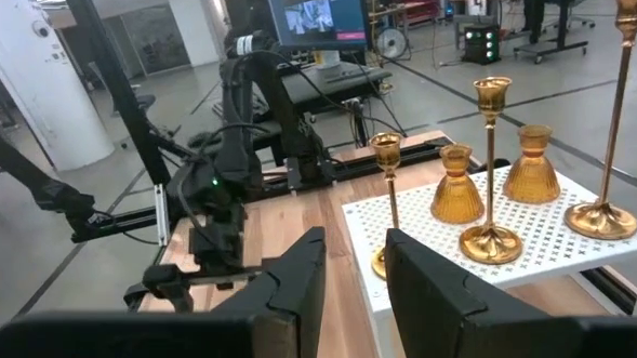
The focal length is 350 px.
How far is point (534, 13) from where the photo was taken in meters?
4.507

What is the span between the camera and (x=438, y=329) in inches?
2.57

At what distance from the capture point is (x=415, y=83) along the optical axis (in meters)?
4.648

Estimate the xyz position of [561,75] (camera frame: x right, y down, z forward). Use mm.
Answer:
(2669, -1139, 3781)

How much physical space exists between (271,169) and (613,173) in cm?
225.8

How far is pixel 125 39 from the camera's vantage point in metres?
5.443

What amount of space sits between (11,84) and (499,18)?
5971mm

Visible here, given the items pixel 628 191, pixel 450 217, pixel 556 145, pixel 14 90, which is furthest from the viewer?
pixel 14 90

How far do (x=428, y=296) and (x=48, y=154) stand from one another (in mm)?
4959

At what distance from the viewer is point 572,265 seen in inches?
14.17

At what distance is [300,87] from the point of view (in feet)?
4.346

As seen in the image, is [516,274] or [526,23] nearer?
[516,274]

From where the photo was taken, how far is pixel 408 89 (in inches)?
178.48

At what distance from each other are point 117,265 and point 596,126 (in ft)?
12.021

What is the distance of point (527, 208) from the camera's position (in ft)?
1.493

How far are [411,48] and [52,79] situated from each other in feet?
17.337

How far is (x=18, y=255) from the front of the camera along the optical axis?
104.20 inches

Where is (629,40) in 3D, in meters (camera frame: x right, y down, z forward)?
(0.299, -0.133, 0.331)

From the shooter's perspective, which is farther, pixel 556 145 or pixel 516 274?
pixel 556 145

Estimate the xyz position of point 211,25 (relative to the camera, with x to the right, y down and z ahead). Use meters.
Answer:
(-1.713, -2.458, 5.635)

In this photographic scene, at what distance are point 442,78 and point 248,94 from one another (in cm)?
451.0

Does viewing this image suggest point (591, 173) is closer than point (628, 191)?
No

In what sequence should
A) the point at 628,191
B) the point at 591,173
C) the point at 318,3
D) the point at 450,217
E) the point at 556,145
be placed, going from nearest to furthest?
the point at 450,217
the point at 318,3
the point at 628,191
the point at 591,173
the point at 556,145
